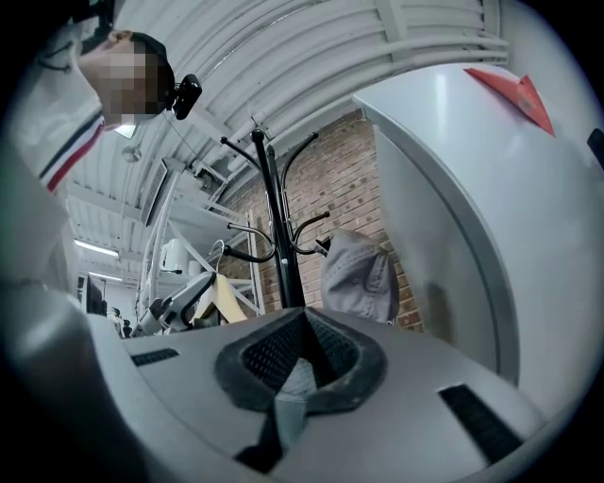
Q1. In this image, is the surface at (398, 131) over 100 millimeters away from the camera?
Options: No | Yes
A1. Yes

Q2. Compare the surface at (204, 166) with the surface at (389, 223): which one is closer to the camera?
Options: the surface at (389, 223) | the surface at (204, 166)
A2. the surface at (389, 223)

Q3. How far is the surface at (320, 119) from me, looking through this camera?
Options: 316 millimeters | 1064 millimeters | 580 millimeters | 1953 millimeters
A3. 1064 millimeters

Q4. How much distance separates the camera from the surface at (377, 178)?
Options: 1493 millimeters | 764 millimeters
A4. 764 millimeters

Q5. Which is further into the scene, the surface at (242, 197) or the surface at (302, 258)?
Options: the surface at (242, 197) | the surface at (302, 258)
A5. the surface at (242, 197)

